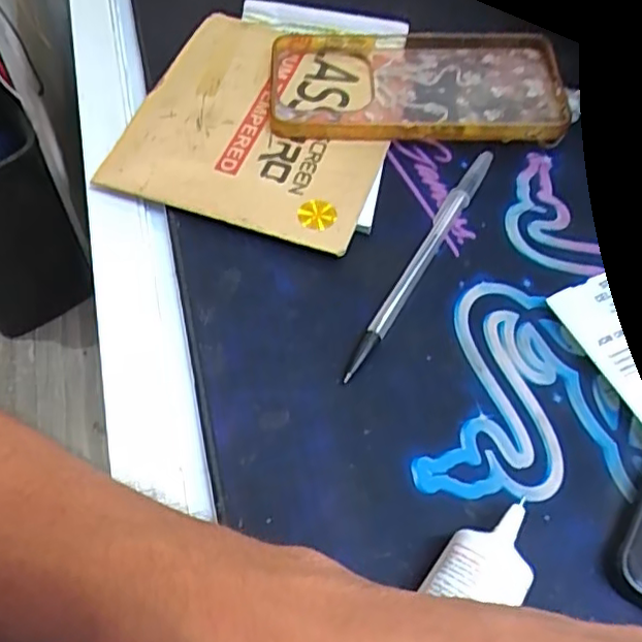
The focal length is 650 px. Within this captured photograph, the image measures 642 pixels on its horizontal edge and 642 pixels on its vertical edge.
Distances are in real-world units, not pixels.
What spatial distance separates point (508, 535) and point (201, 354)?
14.7 centimetres

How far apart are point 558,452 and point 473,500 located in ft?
0.146

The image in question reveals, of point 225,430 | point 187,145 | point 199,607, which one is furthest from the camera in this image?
point 187,145

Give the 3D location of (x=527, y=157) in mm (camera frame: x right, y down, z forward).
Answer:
(116, -92, 362)

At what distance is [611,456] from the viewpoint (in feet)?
0.900

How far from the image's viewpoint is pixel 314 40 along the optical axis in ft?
1.295

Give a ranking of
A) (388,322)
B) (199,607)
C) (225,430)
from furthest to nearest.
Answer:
(388,322), (225,430), (199,607)

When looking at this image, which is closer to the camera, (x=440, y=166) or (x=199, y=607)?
(x=199, y=607)

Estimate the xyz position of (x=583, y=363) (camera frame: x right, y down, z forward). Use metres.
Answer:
(0.121, 0.020, 0.298)

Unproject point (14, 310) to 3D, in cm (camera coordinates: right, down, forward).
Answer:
(-65.3, -2.3, 137.8)

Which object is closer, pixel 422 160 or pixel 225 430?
pixel 225 430

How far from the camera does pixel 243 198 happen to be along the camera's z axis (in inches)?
12.88

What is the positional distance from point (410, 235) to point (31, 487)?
0.206m

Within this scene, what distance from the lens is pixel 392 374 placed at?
29.0 centimetres

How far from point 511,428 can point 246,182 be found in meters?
0.179

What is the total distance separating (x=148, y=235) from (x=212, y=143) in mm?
60

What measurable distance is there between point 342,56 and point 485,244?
0.488 feet

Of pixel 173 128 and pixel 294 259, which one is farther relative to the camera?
pixel 173 128

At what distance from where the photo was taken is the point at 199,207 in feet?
1.059

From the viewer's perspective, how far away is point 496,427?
0.912ft

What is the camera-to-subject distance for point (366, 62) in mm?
388

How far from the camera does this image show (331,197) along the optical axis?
1.096 ft

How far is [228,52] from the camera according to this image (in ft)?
1.260
